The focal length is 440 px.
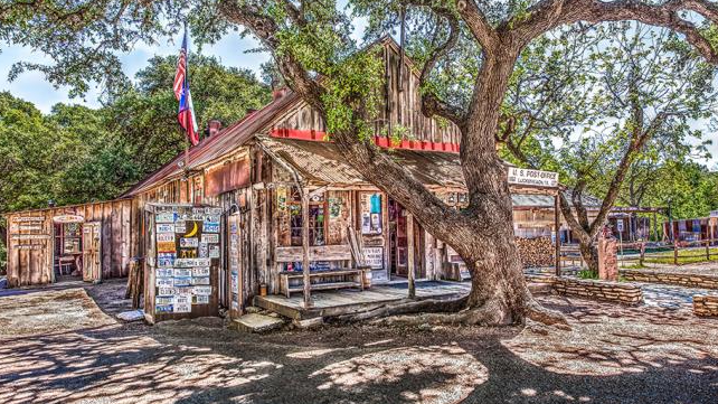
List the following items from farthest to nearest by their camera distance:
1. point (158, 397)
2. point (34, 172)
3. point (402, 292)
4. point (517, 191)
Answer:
point (34, 172), point (517, 191), point (402, 292), point (158, 397)

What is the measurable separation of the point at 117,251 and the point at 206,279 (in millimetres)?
10392

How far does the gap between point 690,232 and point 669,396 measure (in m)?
36.4

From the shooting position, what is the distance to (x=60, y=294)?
13.1 meters

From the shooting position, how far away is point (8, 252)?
48.5 feet

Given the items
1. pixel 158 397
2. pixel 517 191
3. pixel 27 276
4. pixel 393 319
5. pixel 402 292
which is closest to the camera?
pixel 158 397

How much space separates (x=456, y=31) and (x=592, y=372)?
24.3 ft

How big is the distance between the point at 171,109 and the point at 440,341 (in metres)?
17.2

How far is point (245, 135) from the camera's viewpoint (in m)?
9.31

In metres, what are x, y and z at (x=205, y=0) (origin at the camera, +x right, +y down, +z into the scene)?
(-3.32, -4.34, 9.53)

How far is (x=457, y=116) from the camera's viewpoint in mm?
8930

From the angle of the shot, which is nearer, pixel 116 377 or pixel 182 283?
pixel 116 377

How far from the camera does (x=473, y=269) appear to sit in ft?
25.4

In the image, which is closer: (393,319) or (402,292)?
(393,319)

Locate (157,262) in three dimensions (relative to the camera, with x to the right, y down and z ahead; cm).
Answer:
(-384, 115, 835)

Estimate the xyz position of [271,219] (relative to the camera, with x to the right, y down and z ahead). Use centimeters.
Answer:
(-184, 38, 925)

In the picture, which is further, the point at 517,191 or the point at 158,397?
the point at 517,191

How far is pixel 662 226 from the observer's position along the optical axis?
122 feet

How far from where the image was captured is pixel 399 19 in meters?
10.7

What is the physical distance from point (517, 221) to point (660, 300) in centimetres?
964

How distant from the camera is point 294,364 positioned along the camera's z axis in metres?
5.70

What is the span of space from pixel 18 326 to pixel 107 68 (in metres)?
5.91

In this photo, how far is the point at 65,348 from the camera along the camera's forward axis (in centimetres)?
691
